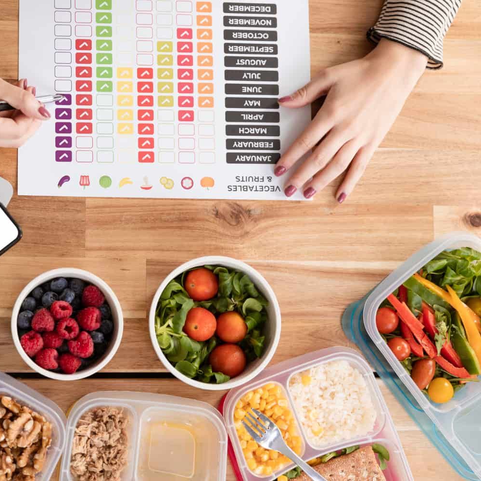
From this vantage point, how far off is the white bowl of berries? I need it in inches. No need to be exact. Digits only.
Answer: 28
Pixel (169, 273) is how far from the camera? I need it in inches. No need to be exact. Digits only.
Answer: 30
What distance is the white rice from the camera at? I need it in inches. No need to be exact. Digits only.
Answer: 31
Depth reading at pixel (61, 249)? I need it in inches. No need to be exact. Digits only.
Answer: 30
Does the black and white pen fall at a range of less than 40 inches from the camera? Write 1 for yes and 0 for no.
Answer: 1
Tell me the distance between the white rice at (332, 403) and the white bowl of berries at (66, 324). I need it in inches. No need to be exact. Digits only.
Answer: 12
Tell me the distance from the camera to pixel (140, 81). I need it in inches. No need to be exact. Digits only.
Answer: 31
